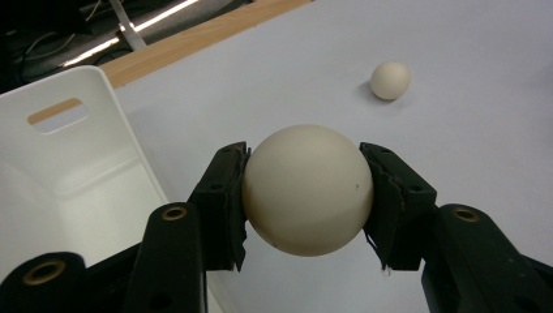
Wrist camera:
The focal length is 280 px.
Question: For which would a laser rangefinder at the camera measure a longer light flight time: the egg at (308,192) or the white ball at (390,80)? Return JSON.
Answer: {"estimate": "the white ball"}

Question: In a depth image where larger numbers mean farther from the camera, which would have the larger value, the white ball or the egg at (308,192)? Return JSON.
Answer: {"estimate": "the white ball"}

